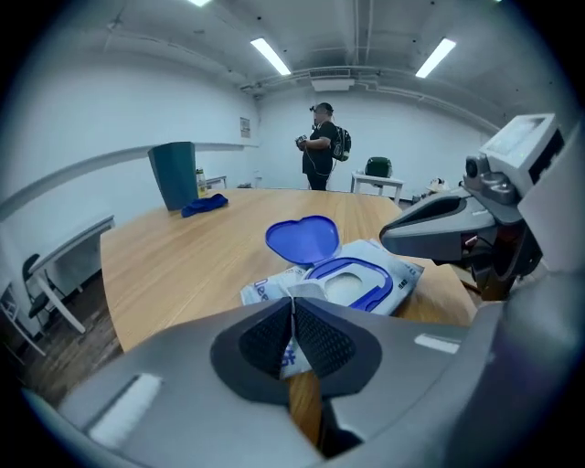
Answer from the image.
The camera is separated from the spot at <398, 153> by 2.718 m.
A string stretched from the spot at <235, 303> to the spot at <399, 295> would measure 0.181 m.
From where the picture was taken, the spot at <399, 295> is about 0.113 m away.
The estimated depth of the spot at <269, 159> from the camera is 3.947 m.
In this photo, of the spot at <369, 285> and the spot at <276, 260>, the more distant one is the spot at <276, 260>.
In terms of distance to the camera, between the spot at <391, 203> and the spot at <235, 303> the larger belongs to the spot at <391, 203>.
